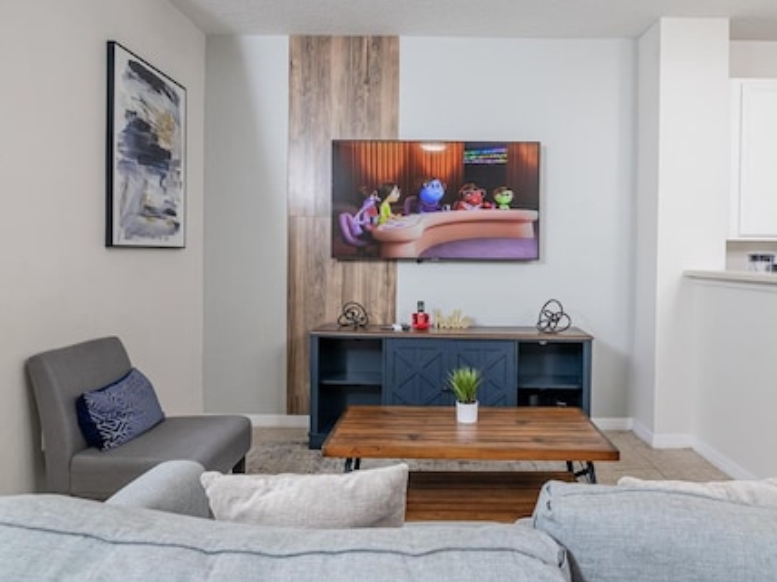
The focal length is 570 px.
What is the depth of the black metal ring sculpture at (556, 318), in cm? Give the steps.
Edge pixels: (536, 323), (572, 323)
Actual size ≈ 25.1 cm
Apparent size = 572 - 536 = 36 px
Distance = focal length · actual size / apparent size = 570 · 25.1 / 36 = 397.4 cm
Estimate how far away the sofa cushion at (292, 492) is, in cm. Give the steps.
Edge pixels: (208, 504), (406, 494)
Actual size ≈ 33.8 cm
Apparent size = √((406 - 208)² + (504 - 494)²) = 198 px
Distance = focal length · actual size / apparent size = 570 · 33.8 / 198 = 97.3 cm
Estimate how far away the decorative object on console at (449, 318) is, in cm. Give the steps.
Edge pixels: (432, 321), (472, 320)
Actual size ≈ 26.8 cm
Apparent size = √((472 - 432)² + (321 - 320)²) = 40 px
Distance = focal length · actual size / apparent size = 570 · 26.8 / 40 = 381.9 cm
